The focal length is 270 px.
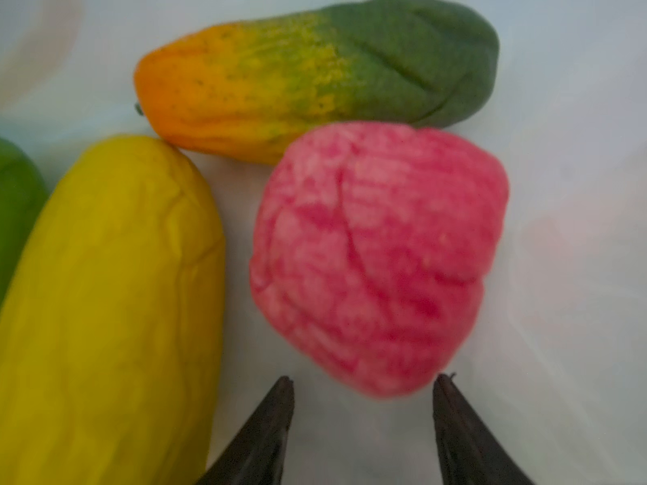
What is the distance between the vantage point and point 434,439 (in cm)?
9.7

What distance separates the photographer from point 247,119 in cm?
8.7

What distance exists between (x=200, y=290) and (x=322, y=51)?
77mm

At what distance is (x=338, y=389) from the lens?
0.342 feet

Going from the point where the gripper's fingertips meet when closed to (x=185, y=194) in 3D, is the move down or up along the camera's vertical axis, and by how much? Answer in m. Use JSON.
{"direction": "up", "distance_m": 0.062}

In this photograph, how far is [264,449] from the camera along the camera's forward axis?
0.069 m

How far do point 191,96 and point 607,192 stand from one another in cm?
16.9

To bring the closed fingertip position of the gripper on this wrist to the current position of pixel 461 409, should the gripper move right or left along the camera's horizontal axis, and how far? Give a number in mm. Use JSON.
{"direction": "right", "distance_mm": 26}

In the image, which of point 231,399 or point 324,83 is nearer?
point 324,83

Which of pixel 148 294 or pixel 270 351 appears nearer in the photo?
pixel 148 294

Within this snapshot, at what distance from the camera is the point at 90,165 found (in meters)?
0.088

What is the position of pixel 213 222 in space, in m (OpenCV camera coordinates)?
(-0.036, -0.006, 0.096)

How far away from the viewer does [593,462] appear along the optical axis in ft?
0.294

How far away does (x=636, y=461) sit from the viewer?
0.088 metres

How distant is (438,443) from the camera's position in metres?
0.083

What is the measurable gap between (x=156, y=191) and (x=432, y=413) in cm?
11.7

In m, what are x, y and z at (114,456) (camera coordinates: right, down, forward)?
(-0.045, 0.043, 0.067)

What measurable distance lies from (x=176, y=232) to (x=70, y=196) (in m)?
0.028

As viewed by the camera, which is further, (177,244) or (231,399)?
(231,399)

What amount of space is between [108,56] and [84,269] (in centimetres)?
11.5

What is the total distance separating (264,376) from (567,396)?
117 mm

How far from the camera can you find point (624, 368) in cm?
9.3

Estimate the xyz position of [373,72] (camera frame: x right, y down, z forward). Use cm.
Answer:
(1.6, -4.9, 8.0)

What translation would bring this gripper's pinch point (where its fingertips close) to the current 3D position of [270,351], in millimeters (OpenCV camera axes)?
(-32, -9, 15)

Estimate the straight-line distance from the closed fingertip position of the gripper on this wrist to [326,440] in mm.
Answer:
23
